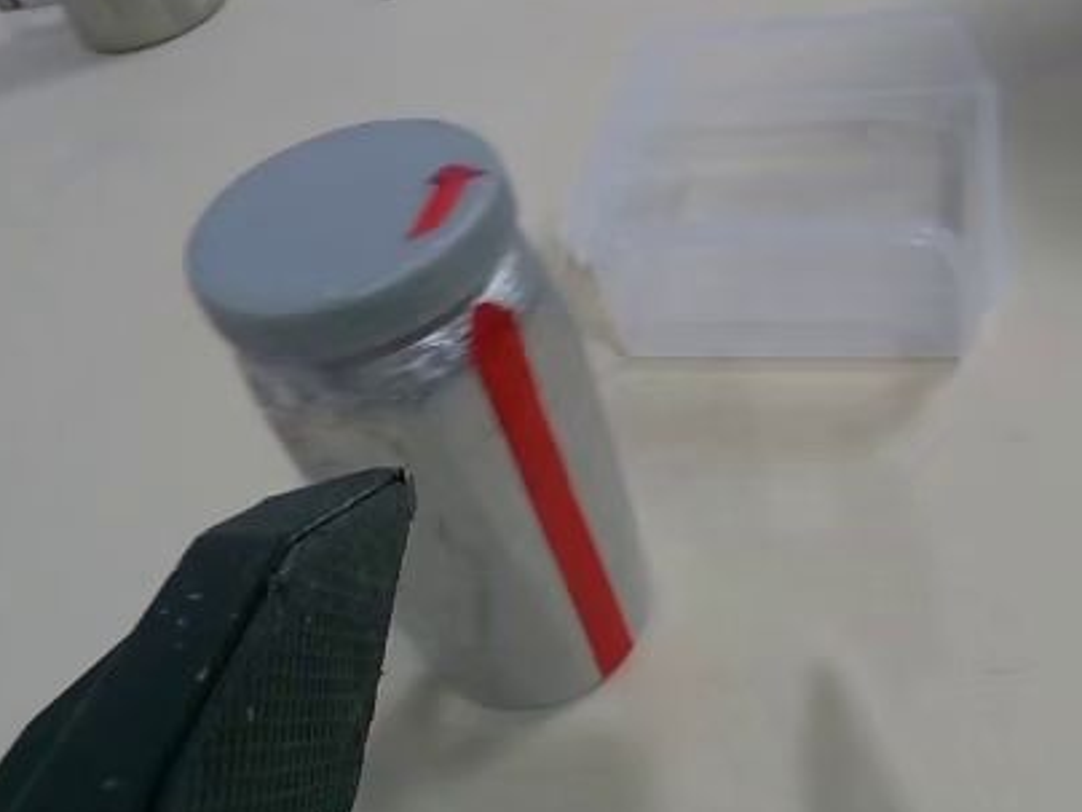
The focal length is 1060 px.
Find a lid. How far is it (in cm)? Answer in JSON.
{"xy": [360, 234], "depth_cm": 15.1}
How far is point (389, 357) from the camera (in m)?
0.15
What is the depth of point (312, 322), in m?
0.14
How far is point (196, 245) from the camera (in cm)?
15.8
